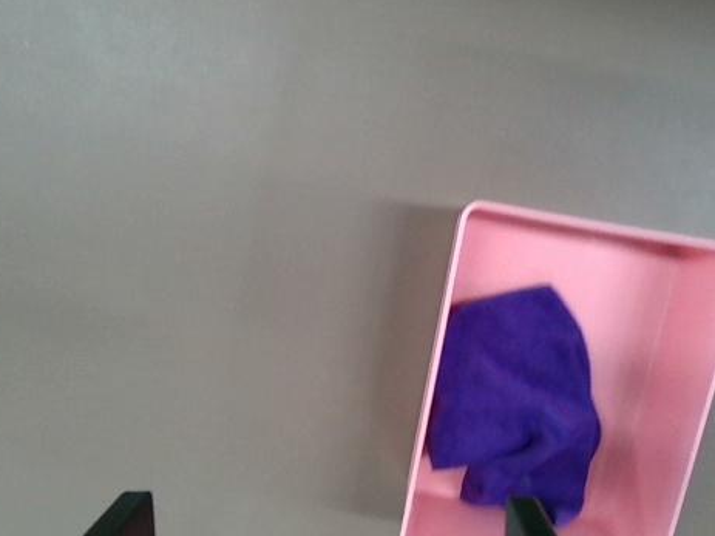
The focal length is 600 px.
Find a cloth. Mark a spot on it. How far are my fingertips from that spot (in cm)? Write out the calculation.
Where the fingertips would meet: at (336, 508), depth ≈ 16.4 cm
Cloth: at (515, 419), depth ≈ 58.9 cm
Ahead = object depth - fingertip depth = 58.9 - 16.4 = 42.5 cm
Right of the fingertips ≈ 14.8 cm
Down from the fingertips ≈ 6.7 cm
Total distance = sqrt(ahead^2 + right^2 + down^2) = sqrt(42.5^2 + 14.8^2 + 6.7^2) = 45.5 cm
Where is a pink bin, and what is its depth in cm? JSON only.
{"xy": [655, 297], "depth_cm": 59.2}
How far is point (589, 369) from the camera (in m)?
0.599
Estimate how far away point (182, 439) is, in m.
0.628
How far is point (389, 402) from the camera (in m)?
0.617
